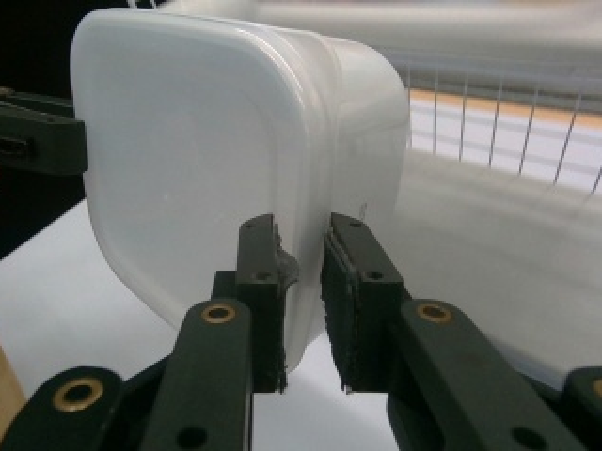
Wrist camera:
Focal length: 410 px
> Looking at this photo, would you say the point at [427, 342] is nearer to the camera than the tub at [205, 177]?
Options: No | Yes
Yes
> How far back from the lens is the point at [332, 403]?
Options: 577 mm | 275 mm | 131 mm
275 mm
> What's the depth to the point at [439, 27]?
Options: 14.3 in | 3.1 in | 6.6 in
6.6 in
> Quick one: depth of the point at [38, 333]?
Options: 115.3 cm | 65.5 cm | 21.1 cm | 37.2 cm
37.2 cm
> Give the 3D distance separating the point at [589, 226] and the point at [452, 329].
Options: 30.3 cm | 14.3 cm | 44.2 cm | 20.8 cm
30.3 cm
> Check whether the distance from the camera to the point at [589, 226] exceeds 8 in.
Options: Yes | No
Yes
